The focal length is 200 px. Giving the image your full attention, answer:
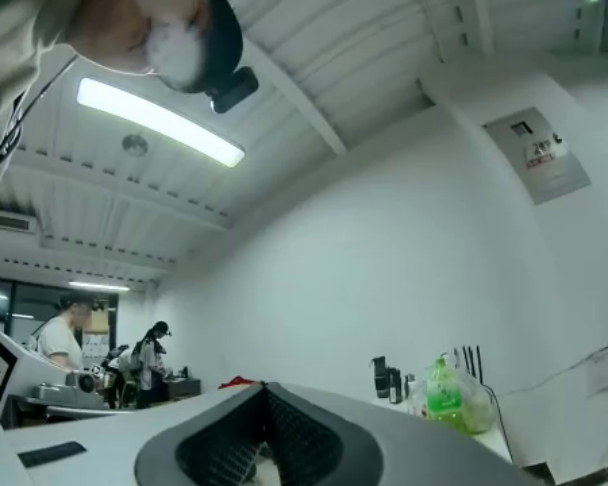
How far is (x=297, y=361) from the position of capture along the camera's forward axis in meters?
1.535

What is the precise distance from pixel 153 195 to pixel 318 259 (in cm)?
192.0

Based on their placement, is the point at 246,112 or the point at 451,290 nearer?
the point at 451,290

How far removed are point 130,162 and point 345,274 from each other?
2.235 metres

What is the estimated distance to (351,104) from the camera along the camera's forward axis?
166.9 cm

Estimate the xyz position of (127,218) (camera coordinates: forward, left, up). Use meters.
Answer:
(2.121, 2.289, 0.443)

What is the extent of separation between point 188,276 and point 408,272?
3078 mm

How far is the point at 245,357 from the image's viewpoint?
72.87 inches

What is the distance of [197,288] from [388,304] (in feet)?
8.431

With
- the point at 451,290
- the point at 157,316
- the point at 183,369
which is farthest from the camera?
the point at 157,316

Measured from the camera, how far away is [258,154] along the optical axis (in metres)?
1.938

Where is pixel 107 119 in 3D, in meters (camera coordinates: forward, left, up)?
(1.111, 1.490, 1.113)

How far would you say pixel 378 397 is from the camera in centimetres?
99.4

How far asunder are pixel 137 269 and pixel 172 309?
1.313 m

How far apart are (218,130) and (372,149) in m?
1.313

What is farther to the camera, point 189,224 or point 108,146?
point 189,224

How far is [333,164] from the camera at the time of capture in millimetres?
1953

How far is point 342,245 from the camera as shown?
165.8cm

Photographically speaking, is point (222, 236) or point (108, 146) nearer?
point (108, 146)

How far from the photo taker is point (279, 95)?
1.483 meters

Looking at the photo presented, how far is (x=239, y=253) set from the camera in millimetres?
2364

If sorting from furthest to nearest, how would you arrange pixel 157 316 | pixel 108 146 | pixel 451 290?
pixel 157 316
pixel 108 146
pixel 451 290

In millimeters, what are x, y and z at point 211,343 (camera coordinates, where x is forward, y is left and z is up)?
(2211, 1168, -1277)
